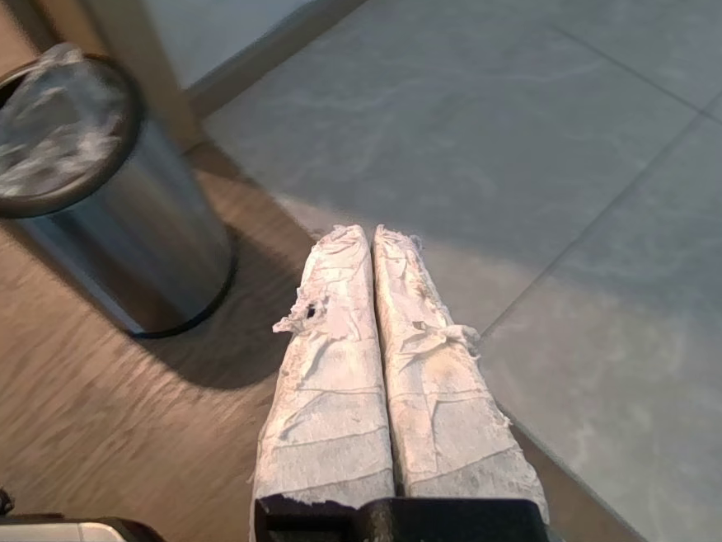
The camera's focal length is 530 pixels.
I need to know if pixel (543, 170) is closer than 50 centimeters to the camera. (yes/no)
No.
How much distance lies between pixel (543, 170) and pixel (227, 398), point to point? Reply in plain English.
The distance is about 60.4 centimeters.
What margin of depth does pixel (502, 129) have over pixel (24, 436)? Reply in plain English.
Roughly 21.5 centimeters farther from the camera.
